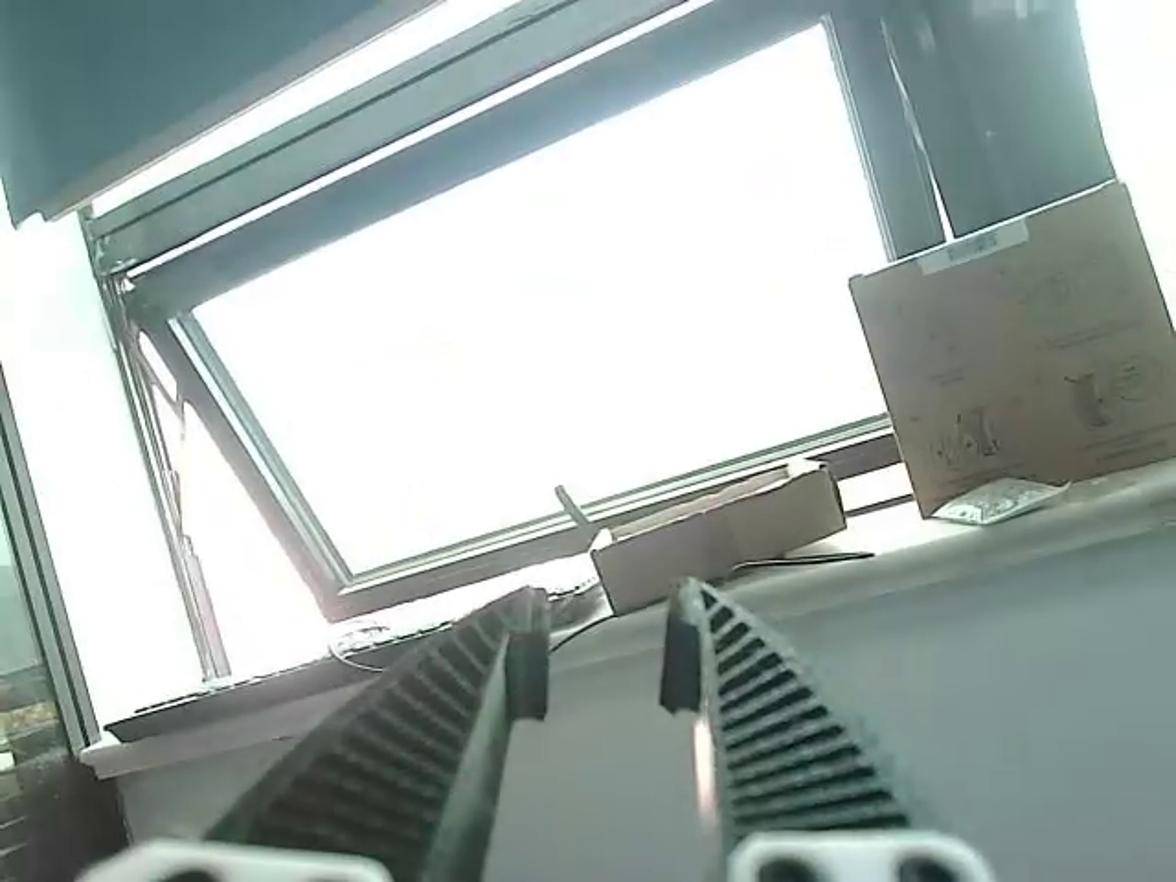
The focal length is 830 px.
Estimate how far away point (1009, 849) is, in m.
0.56
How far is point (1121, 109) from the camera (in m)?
0.65
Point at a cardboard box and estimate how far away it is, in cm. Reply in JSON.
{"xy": [1029, 366], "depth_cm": 57.2}
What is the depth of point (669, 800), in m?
0.64
